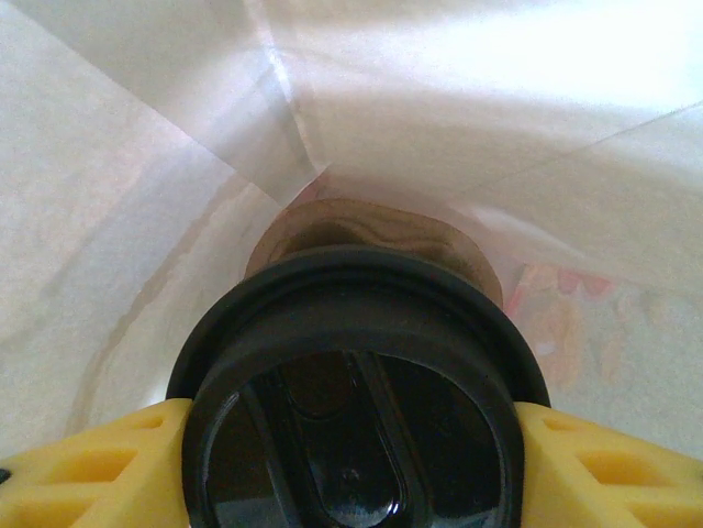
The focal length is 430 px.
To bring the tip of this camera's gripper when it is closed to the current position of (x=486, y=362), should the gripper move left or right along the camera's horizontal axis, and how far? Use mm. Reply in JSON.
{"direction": "right", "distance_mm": 29}

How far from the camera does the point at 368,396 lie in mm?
92

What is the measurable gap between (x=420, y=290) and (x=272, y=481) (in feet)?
0.168

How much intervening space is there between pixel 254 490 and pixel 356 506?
0.023 metres

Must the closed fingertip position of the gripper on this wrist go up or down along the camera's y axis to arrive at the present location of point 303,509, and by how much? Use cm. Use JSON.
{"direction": "down", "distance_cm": 1.8}

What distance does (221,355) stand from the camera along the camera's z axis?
3.69 inches

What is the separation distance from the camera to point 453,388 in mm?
88

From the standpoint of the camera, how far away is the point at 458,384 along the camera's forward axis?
0.275 ft

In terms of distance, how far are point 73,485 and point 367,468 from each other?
0.182 feet

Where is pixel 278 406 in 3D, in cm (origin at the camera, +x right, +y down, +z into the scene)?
(-1.4, 3.0, 9.1)

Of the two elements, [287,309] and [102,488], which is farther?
[287,309]

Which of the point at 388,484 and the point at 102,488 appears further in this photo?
the point at 388,484

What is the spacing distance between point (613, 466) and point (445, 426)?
3.0cm

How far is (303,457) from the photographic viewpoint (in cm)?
9.2

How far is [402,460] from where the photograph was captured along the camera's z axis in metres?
0.092

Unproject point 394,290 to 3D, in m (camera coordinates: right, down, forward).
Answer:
(0.011, 0.006, 0.097)

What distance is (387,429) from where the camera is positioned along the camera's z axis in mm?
92

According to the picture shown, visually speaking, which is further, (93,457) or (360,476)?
(360,476)

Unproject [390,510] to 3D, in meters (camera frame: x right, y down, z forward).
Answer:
(0.010, 0.054, 0.094)

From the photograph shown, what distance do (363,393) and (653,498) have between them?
0.167ft

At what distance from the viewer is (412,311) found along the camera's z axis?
9.1 cm

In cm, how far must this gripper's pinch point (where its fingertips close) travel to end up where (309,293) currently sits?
3.0

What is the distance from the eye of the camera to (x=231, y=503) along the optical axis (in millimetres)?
87

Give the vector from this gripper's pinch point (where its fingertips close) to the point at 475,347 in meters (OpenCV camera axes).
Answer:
(0.027, -0.017, 0.000)

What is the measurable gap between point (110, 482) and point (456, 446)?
64mm
